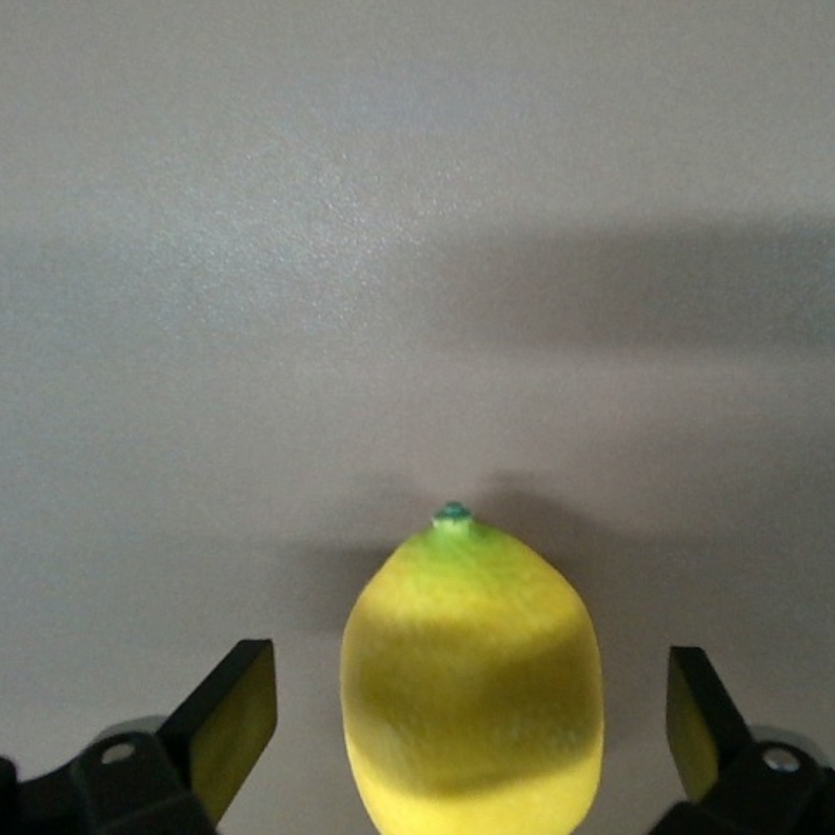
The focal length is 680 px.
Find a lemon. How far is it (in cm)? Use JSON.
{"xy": [468, 656], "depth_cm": 13.2}
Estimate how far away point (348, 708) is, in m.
0.145
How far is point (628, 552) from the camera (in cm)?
18.5
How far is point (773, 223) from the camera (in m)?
0.165
